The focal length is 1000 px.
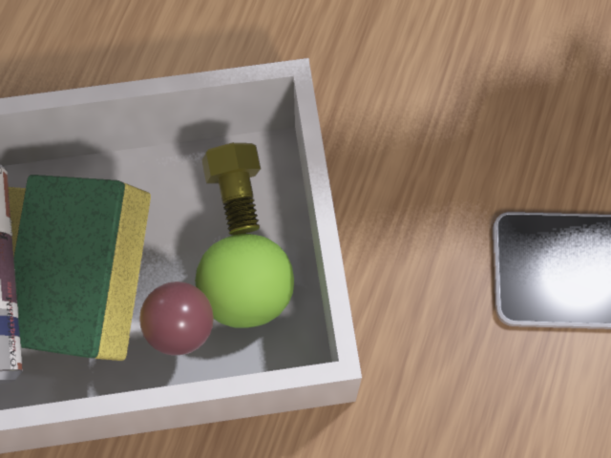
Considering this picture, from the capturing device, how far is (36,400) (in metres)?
0.616

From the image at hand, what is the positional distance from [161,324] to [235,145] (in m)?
0.115

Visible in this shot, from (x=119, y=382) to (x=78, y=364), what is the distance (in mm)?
29

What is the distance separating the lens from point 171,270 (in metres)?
0.644

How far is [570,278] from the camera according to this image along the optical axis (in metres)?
0.636

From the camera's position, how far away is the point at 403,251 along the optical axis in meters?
0.651

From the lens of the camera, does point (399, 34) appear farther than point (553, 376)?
Yes

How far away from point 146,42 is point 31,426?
0.290m

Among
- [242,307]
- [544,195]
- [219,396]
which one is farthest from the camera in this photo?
[544,195]

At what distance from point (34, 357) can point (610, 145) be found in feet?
1.321

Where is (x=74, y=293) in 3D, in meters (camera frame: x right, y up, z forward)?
(-0.129, -0.036, 0.560)

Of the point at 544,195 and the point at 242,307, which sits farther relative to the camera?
the point at 544,195

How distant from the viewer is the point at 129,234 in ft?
1.880

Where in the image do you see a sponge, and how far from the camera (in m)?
(78, 264), 0.562 m

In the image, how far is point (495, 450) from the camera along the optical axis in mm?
608

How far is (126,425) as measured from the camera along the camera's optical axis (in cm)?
57.9

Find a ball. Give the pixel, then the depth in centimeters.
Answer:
(176, 318), 56.2 centimeters

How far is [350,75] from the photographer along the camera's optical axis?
2.277ft

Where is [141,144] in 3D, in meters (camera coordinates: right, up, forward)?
(-0.110, 0.057, 0.669)
